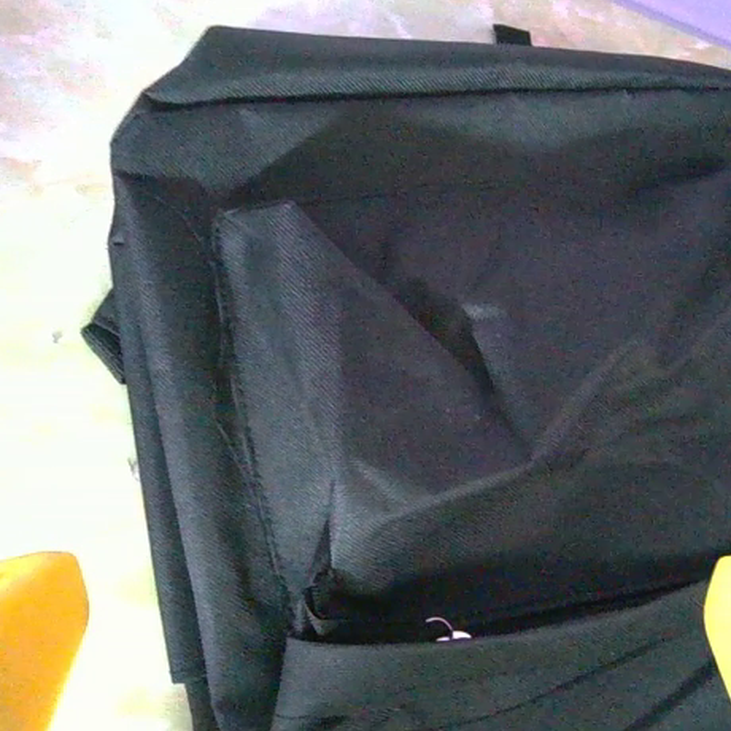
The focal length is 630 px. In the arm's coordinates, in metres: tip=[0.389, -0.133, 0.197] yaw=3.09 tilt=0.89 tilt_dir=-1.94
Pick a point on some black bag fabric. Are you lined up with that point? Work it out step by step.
Black bag fabric: at (471, 328)
Where the gripper would land if it went straight down: (256, 549)
Gap right in the image ~ 0.062 m
Gap up in the image ~ 0.076 m
Image right, in the arm's axes = (cos(yaw), sin(yaw)) = (cos(3.09), sin(3.09)) = (-0.999, 0.052)
Image up, in the arm's axes = (-sin(yaw), cos(yaw)) = (-0.052, -0.999)
Move = gap right * image right + gap up * image up = 0.062 * (-0.999, 0.052) + 0.076 * (-0.052, -0.999) = (-0.066, -0.073) m
Target = tip + move = (0.389, -0.133) + (-0.066, -0.073) = (0.323, -0.206) m
Distance to move = sqrt((-0.066)**2 + (-0.073)**2) = 0.098 m
Lined up (within 0.02 m)? 0.098 >= 0.02, so no
